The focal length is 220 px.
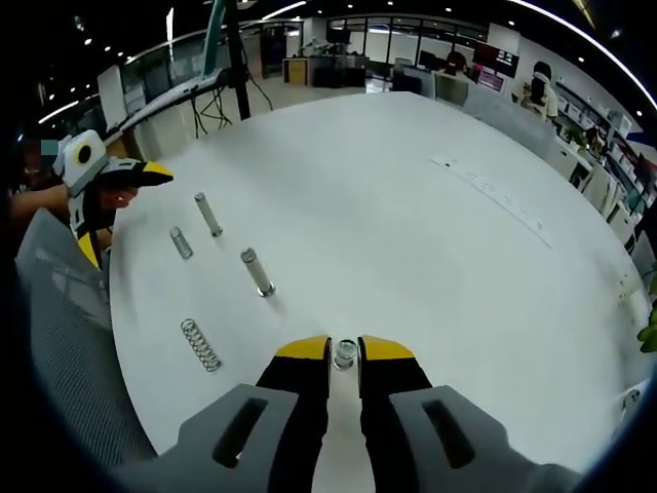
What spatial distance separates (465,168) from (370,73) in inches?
197.98

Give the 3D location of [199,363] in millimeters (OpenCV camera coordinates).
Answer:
(-120, 105, 141)

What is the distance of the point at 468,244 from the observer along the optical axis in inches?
9.14

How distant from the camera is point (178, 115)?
2630 mm

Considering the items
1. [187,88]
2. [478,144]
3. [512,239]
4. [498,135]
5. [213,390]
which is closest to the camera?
[213,390]

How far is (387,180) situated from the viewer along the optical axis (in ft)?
1.02

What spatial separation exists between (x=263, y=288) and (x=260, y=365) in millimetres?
67

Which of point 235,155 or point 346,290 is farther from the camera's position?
point 235,155

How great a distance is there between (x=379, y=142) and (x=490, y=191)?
238 millimetres

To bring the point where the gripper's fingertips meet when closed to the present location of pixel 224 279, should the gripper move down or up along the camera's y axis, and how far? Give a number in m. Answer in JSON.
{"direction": "up", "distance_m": 0.025}

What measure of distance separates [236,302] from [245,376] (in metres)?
0.07

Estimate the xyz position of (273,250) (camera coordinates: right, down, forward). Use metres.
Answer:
(-0.066, 0.007, 0.222)

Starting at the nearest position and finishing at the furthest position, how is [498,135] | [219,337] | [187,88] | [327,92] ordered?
1. [219,337]
2. [187,88]
3. [498,135]
4. [327,92]

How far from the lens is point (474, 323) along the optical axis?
0.17m

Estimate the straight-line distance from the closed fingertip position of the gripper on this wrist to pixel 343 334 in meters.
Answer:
0.04

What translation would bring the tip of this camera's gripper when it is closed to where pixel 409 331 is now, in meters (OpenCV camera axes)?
(0.058, 0.013, 0.043)

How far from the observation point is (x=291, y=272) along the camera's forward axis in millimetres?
205

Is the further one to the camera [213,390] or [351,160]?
[351,160]

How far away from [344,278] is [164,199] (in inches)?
13.19

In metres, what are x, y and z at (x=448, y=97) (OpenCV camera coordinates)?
(1.139, -1.495, 1.629)

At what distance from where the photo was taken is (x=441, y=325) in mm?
170

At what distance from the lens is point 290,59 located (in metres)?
3.40

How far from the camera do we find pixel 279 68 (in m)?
3.87

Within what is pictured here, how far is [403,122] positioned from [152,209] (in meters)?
0.61

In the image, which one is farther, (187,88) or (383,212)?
(187,88)

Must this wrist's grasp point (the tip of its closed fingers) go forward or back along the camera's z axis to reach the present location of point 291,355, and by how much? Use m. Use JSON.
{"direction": "back", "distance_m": 0.042}

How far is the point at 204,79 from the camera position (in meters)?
0.30
